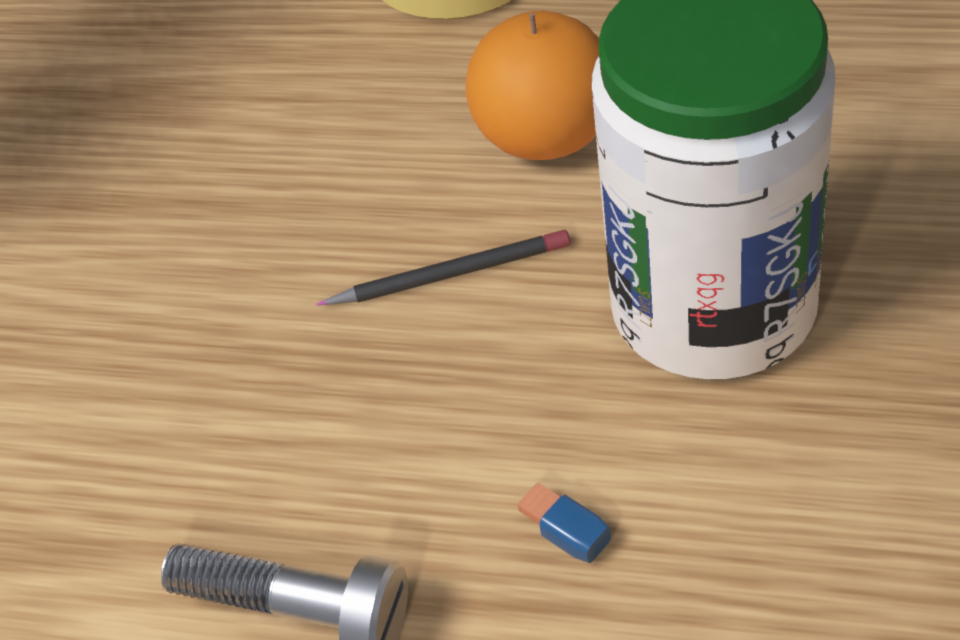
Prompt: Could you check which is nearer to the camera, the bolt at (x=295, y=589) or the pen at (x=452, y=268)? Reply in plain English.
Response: Between the bolt at (x=295, y=589) and the pen at (x=452, y=268), the lens is nearest to the bolt.

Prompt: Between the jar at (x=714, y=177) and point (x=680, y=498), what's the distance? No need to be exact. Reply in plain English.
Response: Measured point to point, the jar at (x=714, y=177) and point (x=680, y=498) are 5 inches apart.

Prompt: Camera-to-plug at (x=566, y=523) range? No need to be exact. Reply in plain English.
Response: The plug at (x=566, y=523) is at a depth of 23 inches.

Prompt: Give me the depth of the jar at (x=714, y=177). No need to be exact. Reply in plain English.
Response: The distance between the lens and the jar at (x=714, y=177) is 21 inches.

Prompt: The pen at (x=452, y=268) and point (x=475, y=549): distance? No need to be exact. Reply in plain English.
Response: The pen at (x=452, y=268) and point (x=475, y=549) sit about 6 inches from each other.

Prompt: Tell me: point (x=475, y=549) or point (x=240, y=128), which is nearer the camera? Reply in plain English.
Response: Of point (x=475, y=549) and point (x=240, y=128), the lower depth value goes to point (x=475, y=549).

